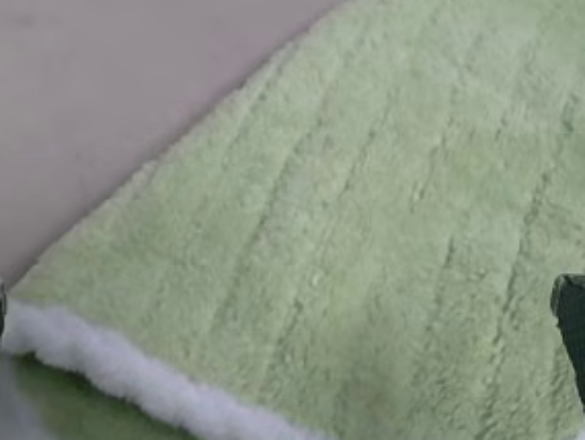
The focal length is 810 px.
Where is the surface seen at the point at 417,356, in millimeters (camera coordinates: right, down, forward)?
(22, 25, 148)

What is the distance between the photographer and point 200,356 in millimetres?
141

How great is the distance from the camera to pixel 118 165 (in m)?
0.173

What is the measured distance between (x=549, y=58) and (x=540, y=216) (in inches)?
1.88

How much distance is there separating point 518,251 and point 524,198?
1.4cm

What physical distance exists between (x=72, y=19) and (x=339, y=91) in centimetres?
7.1

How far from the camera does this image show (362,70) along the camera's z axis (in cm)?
19.1

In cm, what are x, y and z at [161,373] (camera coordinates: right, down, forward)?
(-2.3, 2.6, 13.8)

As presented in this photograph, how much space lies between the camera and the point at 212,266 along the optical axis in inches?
6.10

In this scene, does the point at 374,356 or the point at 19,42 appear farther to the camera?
the point at 19,42

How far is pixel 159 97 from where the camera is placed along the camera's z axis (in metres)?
0.186

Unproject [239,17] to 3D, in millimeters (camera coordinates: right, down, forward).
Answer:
(-14, -51, 204)

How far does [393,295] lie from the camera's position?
15.6 centimetres

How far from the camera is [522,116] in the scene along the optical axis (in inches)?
7.33

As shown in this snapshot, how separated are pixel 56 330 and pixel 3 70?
0.258 feet

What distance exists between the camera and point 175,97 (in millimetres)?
187

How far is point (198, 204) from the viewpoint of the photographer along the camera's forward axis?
0.165 m

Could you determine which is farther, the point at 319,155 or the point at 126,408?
the point at 319,155

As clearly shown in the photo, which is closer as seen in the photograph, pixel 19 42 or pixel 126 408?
pixel 126 408

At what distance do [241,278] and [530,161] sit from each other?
0.070m

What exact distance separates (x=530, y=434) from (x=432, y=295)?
3.1 cm
